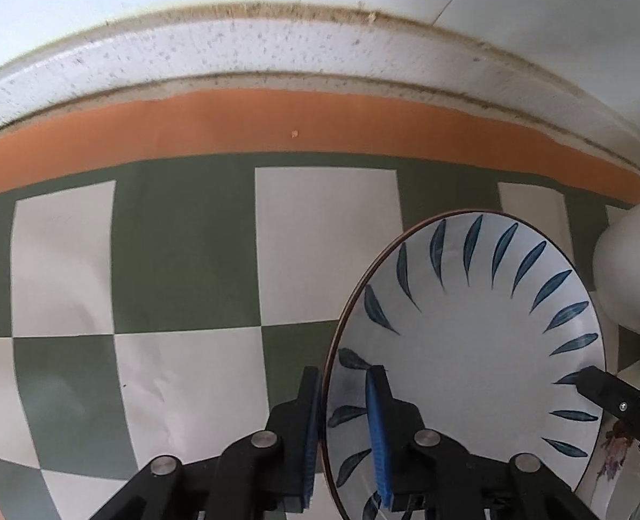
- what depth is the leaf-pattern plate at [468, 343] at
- about 146 millimetres
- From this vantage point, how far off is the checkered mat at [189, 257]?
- about 148 millimetres
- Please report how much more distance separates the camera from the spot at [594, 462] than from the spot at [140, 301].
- about 39 millimetres
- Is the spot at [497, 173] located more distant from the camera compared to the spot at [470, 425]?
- yes
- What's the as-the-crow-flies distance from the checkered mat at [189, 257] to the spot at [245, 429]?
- about 87 millimetres
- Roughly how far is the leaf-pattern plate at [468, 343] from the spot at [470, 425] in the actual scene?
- about 45 millimetres
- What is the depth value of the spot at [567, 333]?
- about 151 millimetres
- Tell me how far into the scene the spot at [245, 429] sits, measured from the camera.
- about 141 millimetres
